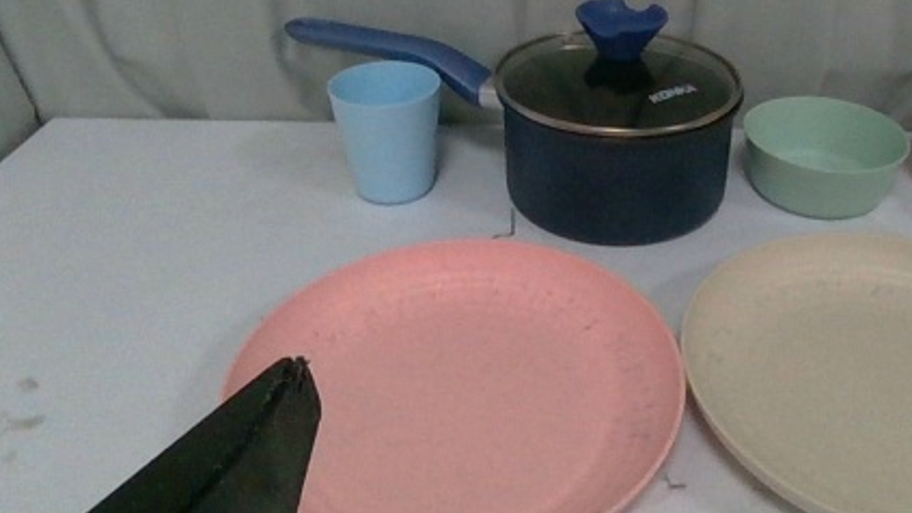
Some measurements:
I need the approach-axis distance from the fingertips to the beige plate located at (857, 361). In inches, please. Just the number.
11.2
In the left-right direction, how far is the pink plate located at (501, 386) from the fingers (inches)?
left by 1.8
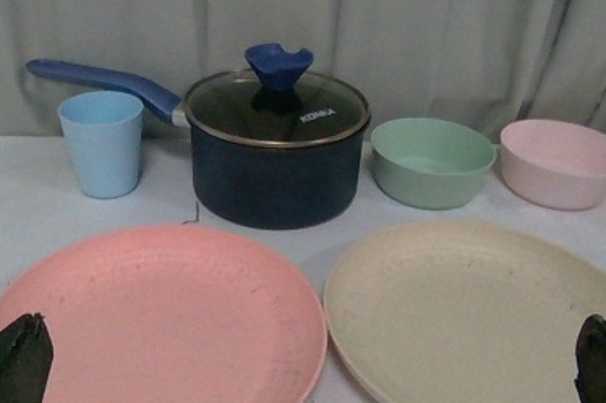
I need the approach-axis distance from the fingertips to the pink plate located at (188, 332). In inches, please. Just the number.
10.5
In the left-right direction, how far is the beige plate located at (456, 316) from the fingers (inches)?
right by 5.9
